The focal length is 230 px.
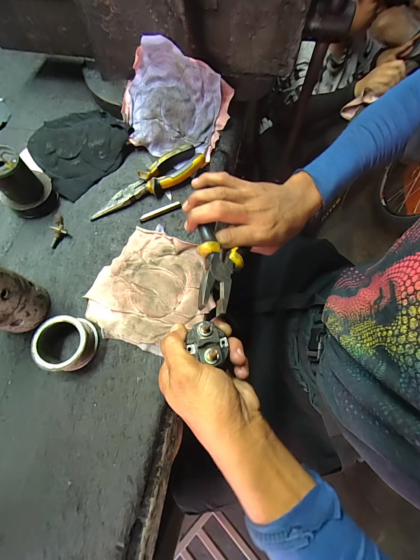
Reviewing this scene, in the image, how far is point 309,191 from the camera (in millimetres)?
301

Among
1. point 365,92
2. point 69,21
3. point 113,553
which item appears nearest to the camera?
point 113,553

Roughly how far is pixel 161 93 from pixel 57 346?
0.411 meters

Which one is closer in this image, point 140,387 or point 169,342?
point 169,342

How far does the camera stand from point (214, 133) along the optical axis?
1.335ft

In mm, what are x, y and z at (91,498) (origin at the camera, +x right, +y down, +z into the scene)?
(-127, 235, 252)

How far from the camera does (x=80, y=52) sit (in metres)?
0.417

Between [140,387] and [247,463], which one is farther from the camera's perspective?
[140,387]

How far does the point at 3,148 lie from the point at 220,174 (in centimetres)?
29.4

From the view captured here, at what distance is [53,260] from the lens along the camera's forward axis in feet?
1.125

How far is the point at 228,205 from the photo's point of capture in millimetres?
255

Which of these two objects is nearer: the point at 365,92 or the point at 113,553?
the point at 113,553

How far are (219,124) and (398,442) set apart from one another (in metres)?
0.488

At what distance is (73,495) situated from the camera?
254 millimetres

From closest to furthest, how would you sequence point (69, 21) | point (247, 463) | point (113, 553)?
1. point (247, 463)
2. point (113, 553)
3. point (69, 21)

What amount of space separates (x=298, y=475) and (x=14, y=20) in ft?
2.412

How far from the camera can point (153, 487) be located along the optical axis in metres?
0.273

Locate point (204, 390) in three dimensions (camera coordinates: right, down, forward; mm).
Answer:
(-4, 88, 185)

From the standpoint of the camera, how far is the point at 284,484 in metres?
0.180

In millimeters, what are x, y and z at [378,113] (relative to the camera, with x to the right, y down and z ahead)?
(220, -218, 307)

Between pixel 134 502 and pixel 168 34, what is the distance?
0.599 meters

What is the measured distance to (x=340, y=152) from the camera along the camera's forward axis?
1.005 feet

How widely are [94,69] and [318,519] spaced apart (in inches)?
26.50
